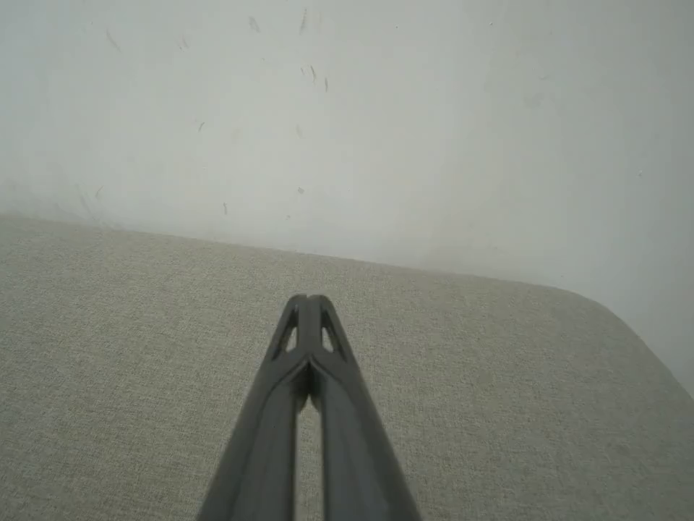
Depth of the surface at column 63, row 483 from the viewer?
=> 7.5 inches
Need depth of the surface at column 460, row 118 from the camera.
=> 19.5 inches
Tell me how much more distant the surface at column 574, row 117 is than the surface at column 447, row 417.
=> 8.2 inches
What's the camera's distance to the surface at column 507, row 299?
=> 18.0 inches
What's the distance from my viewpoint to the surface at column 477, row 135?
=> 20.0 inches
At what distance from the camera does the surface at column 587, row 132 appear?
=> 19.6 inches
